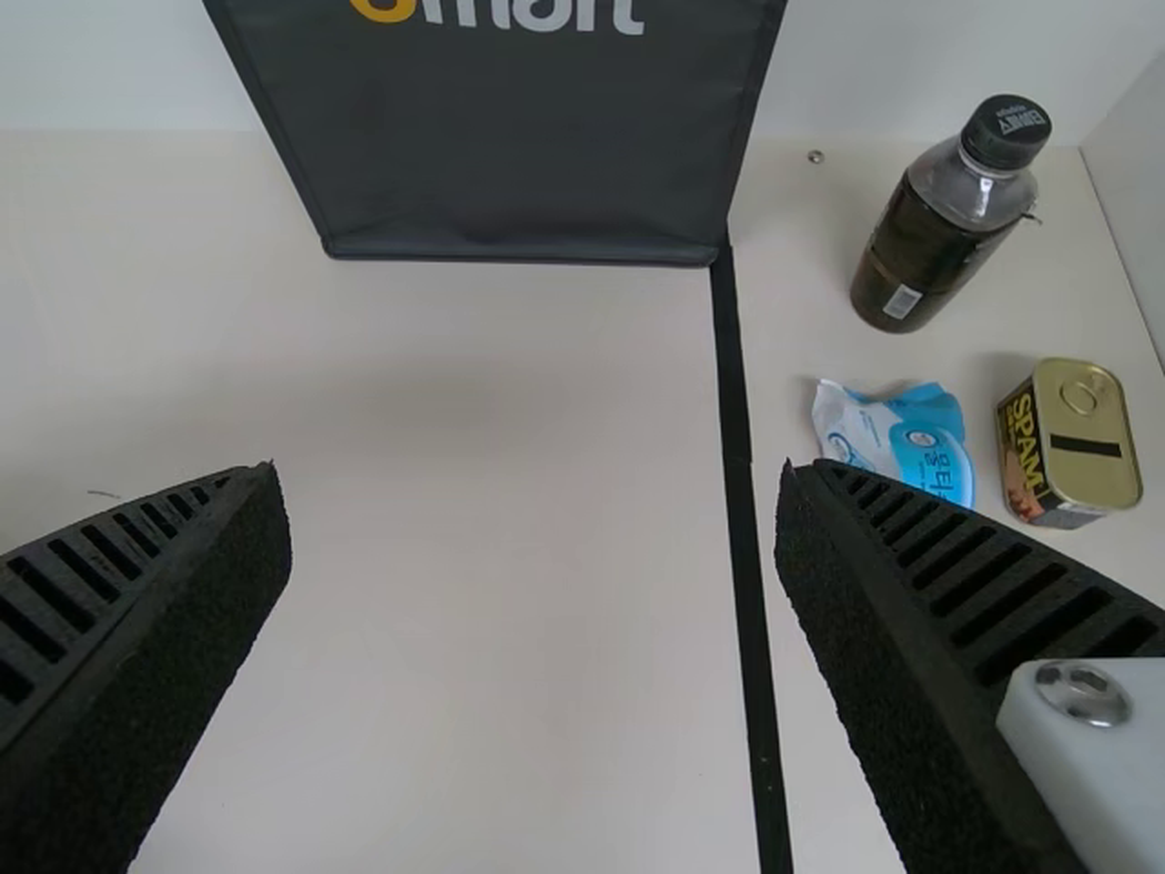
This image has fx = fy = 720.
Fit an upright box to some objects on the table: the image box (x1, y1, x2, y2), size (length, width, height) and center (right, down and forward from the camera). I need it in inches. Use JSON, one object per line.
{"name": "dark plastic bottle", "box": [850, 95, 1052, 333], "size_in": [2.6, 1.9, 6.6], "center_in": [8.7, -4.9, 17.5]}
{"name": "spam can", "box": [996, 359, 1143, 530], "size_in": [4.1, 2.4, 1.9], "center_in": [11.9, 0.3, 17.7]}

